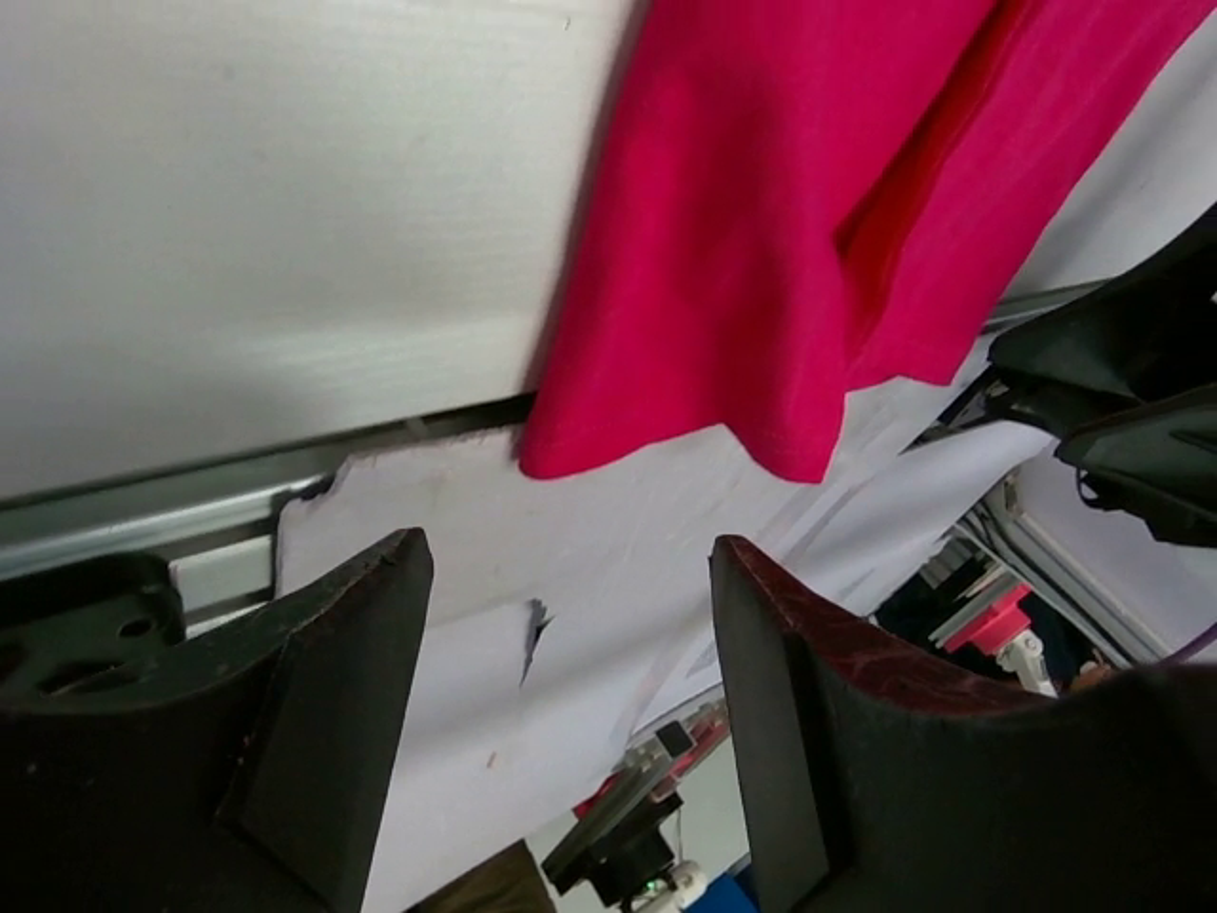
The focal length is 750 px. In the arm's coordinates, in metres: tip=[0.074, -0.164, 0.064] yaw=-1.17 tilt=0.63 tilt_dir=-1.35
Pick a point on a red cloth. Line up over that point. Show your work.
Red cloth: at (733, 309)
Going straight down, the gripper lands at: (445, 387)
Gap right in the picture ≈ 0.068 m
Gap up in the picture ≈ 0.003 m
Picture right, in the arm's axes = (cos(yaw), sin(yaw)) = (cos(-1.17), sin(-1.17)) = (0.390, -0.921)
Picture up, in the arm's axes = (-sin(yaw), cos(yaw)) = (0.921, 0.390)
Move = gap right × picture right + gap up × picture up = 0.068 × (0.390, -0.921) + 0.003 × (0.921, 0.390) = (0.029, -0.061) m
Goal = tip + move = (0.074, -0.164) + (0.029, -0.061) = (0.103, -0.225) m
Distance to move = √(0.029² + (-0.061)²) = 0.068 m
Already lined up (within 0.02 m)? 0.068 ≥ 0.02, so no
